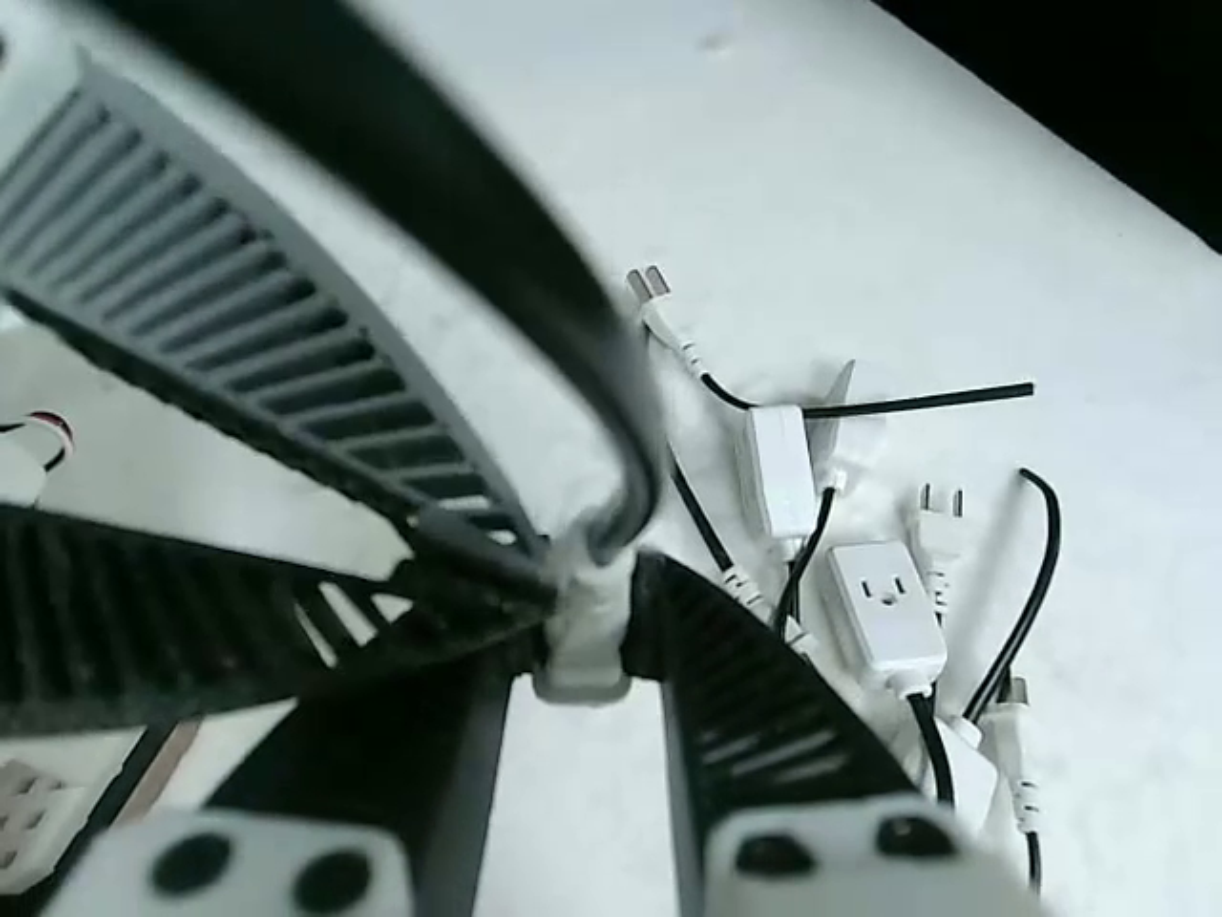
> Jaw opening for the plug at (x=888, y=629)? Give it in metres.
0.031
> how far away is the plug at (x=888, y=629) from the camera in this shot
Give it in metres.
0.285
> Measure longest side of the plug at (x=888, y=629). Give it in metres.
0.052
